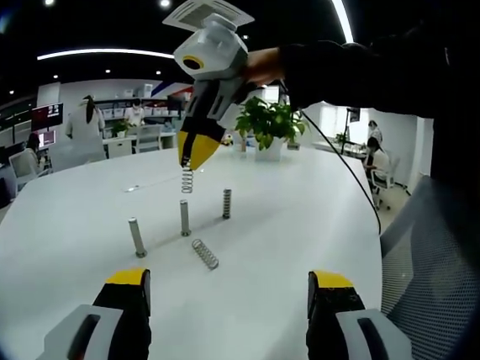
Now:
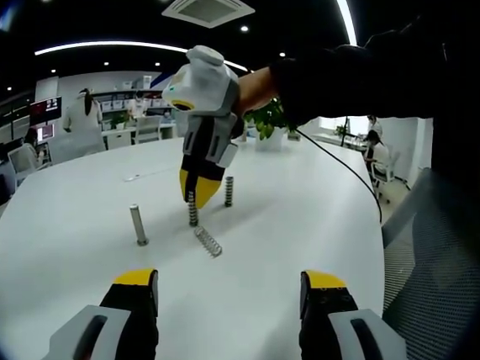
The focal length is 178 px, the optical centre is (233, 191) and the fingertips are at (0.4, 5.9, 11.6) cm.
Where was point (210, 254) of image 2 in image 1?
[207, 267]
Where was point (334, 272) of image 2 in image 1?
[341, 273]
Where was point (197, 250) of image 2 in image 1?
[194, 262]
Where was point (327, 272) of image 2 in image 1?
[334, 272]
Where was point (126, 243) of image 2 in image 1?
[125, 255]
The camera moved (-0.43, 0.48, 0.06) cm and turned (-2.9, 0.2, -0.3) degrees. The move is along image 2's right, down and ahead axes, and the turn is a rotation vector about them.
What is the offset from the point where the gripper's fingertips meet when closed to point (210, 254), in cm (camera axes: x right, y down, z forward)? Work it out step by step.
Same point in image 1: (207, 267)
Lens distortion: small
With the camera's turn undone = (207, 267) rotated by (2.9, -0.2, 0.3) degrees = (207, 256)
Shift in x = 207 - 210 = -3 px, too small to triangulate
Depth by eye ~ 21.1 cm
Right of the camera ~ -2.8 cm
Down from the camera ~ 7.9 cm
Offset = (right, down, depth) - fingertips = (-2.8, 7.9, 21.1) - (0.4, 5.9, 11.6) = (-3.2, 2.0, 9.5) cm
Between the fingers? no
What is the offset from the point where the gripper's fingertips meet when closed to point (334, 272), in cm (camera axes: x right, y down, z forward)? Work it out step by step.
Same point in image 1: (341, 273)
Lens distortion: too large to triangulate
Depth by eye ~ 18.0 cm
Right of the camera ~ 12.6 cm
Down from the camera ~ 10.2 cm
Offset = (right, down, depth) - fingertips = (12.6, 10.2, 18.0) - (0.4, 5.9, 11.6) = (12.2, 4.3, 6.4) cm
Between the fingers? no
